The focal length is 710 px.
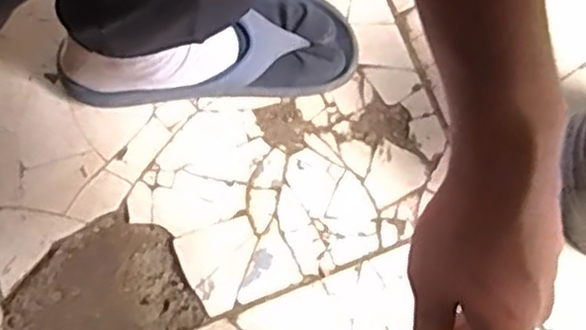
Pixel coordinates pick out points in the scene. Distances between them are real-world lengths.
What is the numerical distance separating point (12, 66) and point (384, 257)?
365 mm

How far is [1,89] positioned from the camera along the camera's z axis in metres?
0.624

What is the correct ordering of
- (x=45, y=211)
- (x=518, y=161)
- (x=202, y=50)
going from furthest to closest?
(x=45, y=211)
(x=202, y=50)
(x=518, y=161)

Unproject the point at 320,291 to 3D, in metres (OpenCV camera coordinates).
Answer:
(0.024, 0.108, 0.615)

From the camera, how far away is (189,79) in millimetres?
577

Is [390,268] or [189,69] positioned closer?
[189,69]

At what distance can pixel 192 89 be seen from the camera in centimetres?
59.7

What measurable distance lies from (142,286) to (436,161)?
279 mm

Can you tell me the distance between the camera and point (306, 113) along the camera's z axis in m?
0.646

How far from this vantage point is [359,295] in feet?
2.016

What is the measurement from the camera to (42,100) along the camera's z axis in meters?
0.624

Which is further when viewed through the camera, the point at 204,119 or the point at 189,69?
the point at 204,119

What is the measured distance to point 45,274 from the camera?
0.605 meters

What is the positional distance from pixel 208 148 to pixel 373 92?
0.522 feet

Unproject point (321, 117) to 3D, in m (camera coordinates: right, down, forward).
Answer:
(0.026, -0.044, 0.647)

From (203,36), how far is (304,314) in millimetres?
251

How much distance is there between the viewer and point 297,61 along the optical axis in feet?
1.983

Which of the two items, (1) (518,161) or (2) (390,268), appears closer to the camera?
(1) (518,161)

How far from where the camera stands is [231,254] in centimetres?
61.7

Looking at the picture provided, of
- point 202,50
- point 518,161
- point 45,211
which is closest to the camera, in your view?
point 518,161

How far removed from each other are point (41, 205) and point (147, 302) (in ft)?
0.400

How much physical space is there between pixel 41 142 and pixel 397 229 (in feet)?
1.041

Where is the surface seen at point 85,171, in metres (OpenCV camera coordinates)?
(-0.178, 0.005, 0.619)
